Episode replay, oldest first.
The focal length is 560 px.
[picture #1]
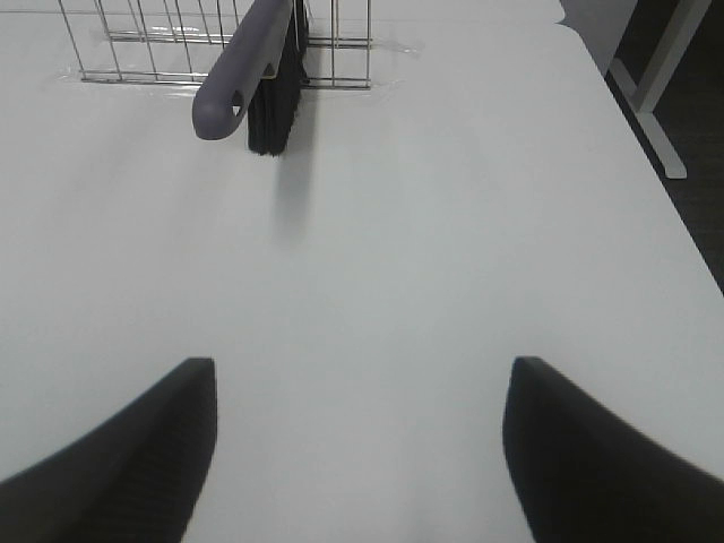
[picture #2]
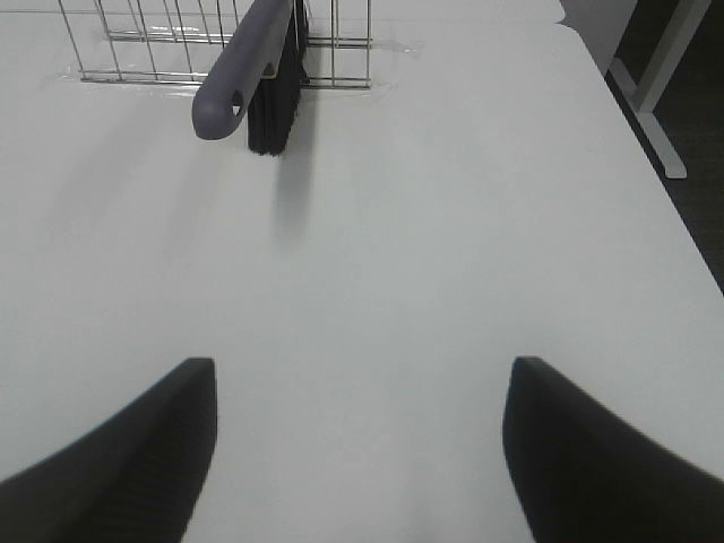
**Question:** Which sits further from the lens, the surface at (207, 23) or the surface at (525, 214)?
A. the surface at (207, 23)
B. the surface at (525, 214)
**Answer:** A. the surface at (207, 23)

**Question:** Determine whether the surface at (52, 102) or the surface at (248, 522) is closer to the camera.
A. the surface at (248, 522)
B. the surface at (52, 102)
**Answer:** A. the surface at (248, 522)

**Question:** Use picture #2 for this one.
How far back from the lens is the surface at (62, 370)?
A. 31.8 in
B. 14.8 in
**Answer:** B. 14.8 in

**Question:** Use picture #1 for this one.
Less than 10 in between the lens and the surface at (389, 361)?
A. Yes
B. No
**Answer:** B. No

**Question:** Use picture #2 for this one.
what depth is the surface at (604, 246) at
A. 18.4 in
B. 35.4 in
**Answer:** A. 18.4 in

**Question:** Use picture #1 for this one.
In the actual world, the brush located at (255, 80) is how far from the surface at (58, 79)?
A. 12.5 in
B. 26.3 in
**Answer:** A. 12.5 in

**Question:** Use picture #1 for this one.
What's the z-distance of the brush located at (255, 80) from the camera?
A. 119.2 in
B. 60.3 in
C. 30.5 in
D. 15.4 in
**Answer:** D. 15.4 in

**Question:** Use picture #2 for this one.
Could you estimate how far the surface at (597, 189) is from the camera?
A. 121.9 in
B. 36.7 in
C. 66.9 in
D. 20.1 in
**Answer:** D. 20.1 in

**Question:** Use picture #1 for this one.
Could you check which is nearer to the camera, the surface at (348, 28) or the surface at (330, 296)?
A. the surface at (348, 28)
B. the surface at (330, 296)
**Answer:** B. the surface at (330, 296)

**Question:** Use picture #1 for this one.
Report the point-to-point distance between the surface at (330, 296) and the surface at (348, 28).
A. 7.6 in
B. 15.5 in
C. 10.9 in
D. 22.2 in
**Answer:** B. 15.5 in

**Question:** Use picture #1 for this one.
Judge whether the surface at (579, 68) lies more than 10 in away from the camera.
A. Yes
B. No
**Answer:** A. Yes

